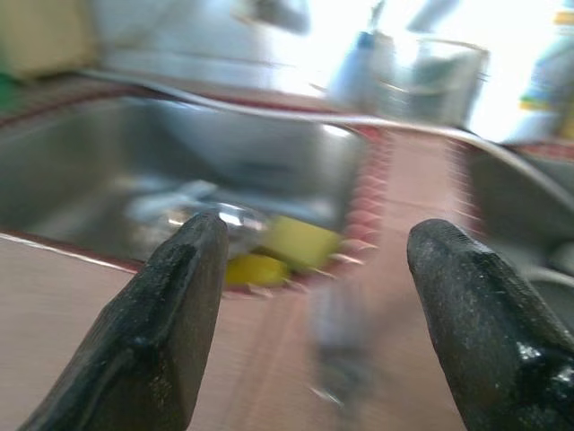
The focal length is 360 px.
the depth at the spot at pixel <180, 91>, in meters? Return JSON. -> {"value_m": 0.506}
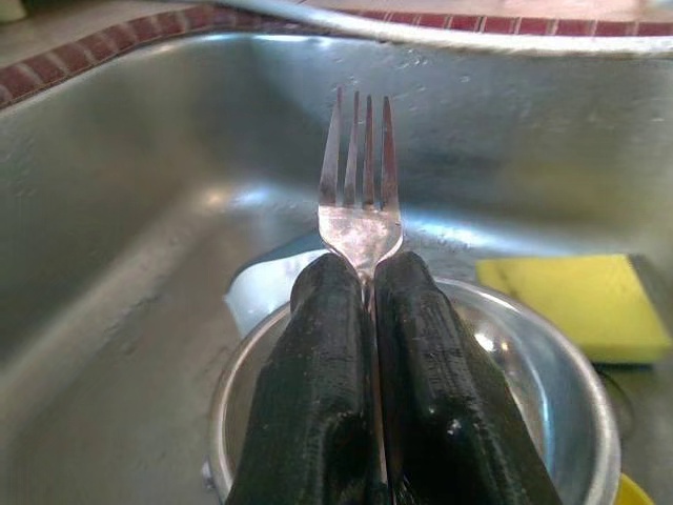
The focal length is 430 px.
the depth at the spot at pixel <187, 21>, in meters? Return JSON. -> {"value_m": 0.299}
